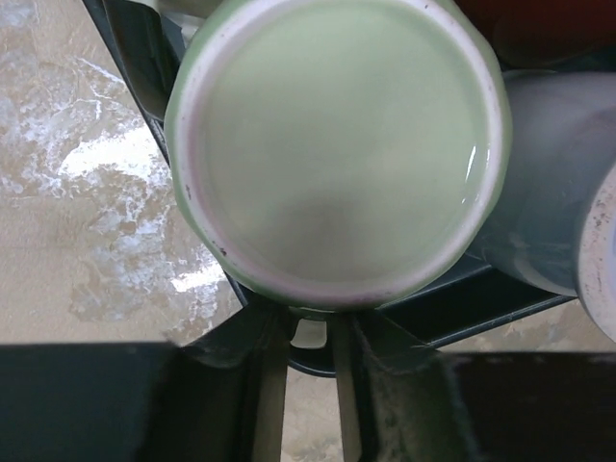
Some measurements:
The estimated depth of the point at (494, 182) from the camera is 8 centimeters.
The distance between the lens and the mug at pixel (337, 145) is 8 centimeters.
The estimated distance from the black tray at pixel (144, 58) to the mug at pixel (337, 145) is 6 centimeters.
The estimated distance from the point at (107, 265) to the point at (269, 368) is 13 centimeters.
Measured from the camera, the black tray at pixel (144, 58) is 10 centimeters away.
